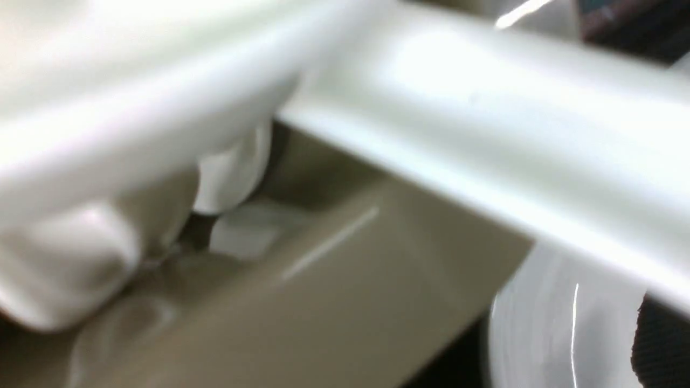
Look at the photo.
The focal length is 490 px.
Which would the camera see as farther away: the surface at (578, 349) or the surface at (639, 39)?
The surface at (639, 39), by depth.
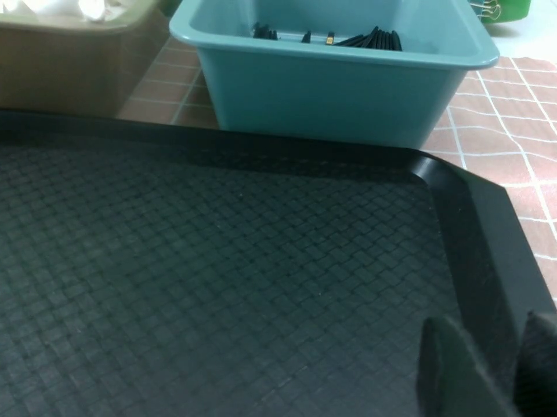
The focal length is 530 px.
Which would the camera see as farther away: the surface at (457, 34) or the surface at (162, 309)?
The surface at (457, 34), by depth.
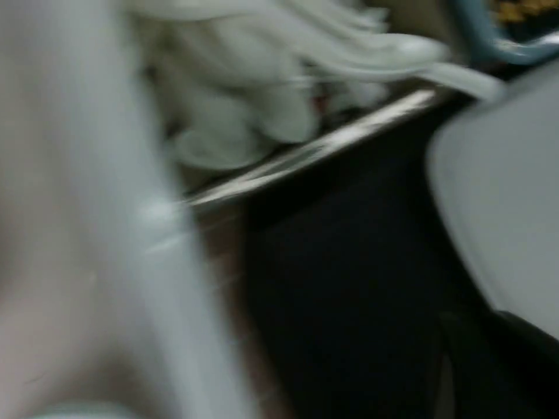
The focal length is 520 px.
Which would the camera see as farther away: the surface at (44, 181) or the surface at (420, 183)?
The surface at (420, 183), by depth.
